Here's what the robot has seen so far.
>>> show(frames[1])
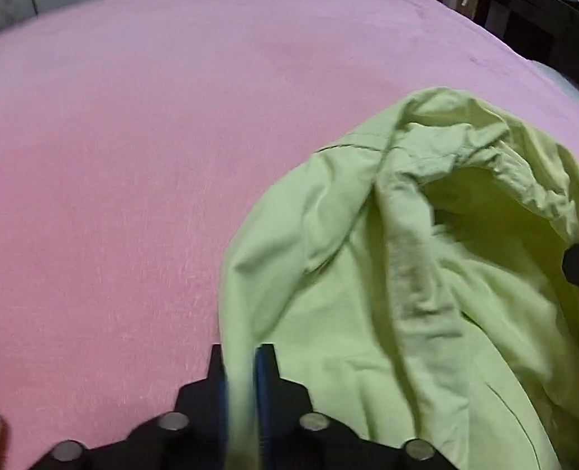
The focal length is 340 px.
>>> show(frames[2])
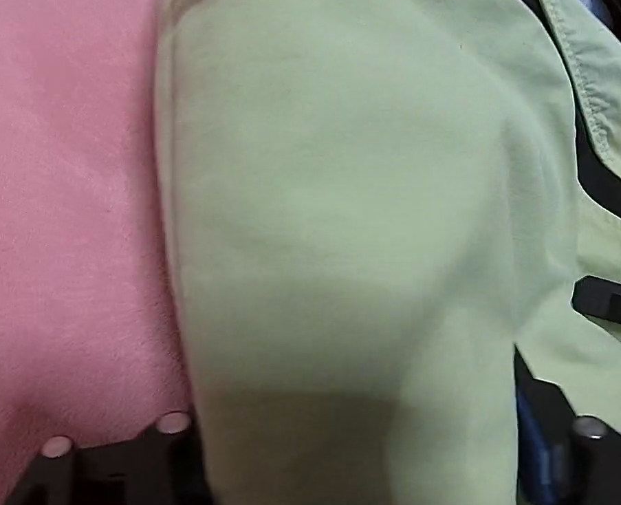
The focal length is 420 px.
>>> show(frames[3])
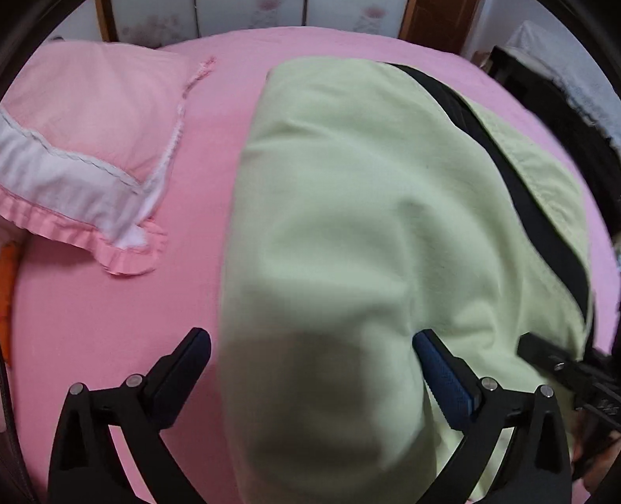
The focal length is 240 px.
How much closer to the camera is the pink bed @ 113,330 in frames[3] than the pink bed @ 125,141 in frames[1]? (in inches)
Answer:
3.2
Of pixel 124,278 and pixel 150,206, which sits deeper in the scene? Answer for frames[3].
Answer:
pixel 150,206
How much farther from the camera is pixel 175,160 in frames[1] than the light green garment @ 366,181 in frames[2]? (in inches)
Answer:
5.8
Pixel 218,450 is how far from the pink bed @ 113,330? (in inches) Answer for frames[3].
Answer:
5.3
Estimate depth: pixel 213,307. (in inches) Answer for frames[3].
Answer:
7.0
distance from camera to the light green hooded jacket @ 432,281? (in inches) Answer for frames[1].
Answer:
5.1
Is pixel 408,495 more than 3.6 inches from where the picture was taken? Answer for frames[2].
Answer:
No
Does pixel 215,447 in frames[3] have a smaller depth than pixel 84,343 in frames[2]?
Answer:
No
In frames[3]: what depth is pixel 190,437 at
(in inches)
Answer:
4.9
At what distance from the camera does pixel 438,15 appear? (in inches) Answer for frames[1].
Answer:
24.3
